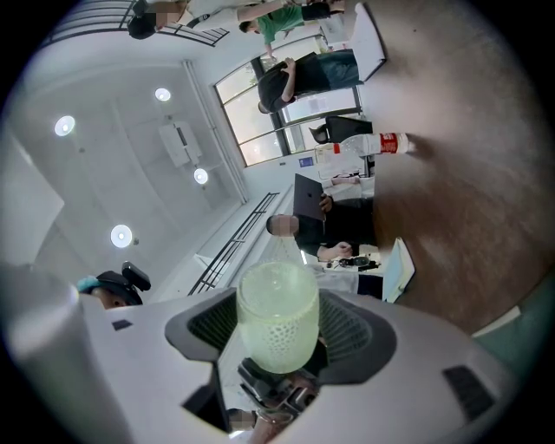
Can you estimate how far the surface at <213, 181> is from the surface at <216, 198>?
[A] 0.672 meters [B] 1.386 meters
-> A
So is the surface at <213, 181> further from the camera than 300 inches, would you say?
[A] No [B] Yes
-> A
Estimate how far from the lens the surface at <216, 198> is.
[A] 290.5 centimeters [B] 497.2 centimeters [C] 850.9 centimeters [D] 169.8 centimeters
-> B
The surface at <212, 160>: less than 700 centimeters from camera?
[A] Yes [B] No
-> A
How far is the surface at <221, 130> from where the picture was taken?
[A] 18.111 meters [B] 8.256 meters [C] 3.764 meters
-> C
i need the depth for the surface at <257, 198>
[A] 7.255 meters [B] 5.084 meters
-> B
